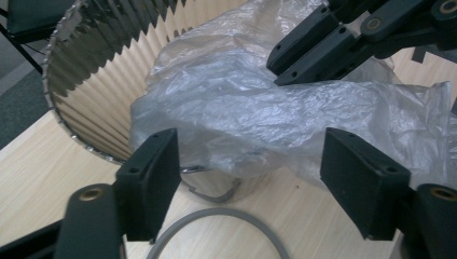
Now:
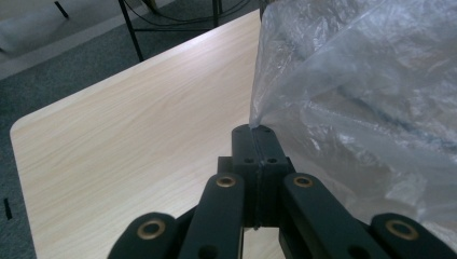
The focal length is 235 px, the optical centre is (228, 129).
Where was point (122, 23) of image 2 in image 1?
[32, 68]
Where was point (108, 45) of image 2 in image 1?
[25, 95]
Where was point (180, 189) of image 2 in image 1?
hidden
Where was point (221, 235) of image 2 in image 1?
on the gripper
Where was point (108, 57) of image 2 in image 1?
[30, 107]
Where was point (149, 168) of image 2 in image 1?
hidden
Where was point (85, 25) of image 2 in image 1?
out of view
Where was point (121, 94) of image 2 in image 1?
[28, 154]
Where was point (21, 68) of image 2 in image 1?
out of view
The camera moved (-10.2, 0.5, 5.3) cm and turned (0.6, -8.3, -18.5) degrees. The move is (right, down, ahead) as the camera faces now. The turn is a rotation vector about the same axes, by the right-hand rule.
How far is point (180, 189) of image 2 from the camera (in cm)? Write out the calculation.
In image 1: hidden, so can't triangulate
Depth by eye: about 32.4 cm
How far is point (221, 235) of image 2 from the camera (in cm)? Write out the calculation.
In image 1: it moves with the camera, so can't triangulate
Depth by eye: about 5.2 cm
